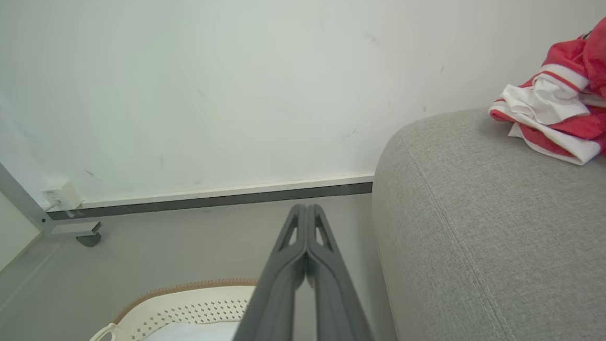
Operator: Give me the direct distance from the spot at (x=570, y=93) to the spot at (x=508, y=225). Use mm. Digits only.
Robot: 158
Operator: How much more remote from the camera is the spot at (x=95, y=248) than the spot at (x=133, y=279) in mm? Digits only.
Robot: 125
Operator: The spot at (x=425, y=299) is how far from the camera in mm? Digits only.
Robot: 242
